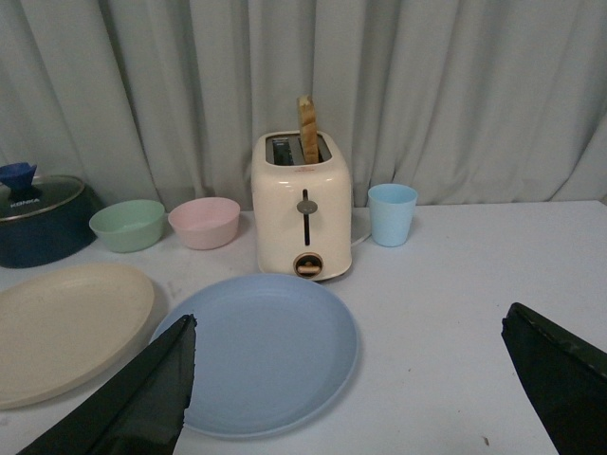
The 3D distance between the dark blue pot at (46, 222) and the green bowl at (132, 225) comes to 0.141 metres.
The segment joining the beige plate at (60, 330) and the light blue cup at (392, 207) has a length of 0.474 metres.
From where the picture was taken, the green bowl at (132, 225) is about 0.685 metres away.
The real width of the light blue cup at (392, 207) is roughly 0.065 metres.
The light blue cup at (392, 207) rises 0.082 metres from the work surface.
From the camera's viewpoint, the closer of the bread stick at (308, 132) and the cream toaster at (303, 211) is the cream toaster.
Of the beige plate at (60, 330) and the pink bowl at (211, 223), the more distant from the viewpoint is the pink bowl.
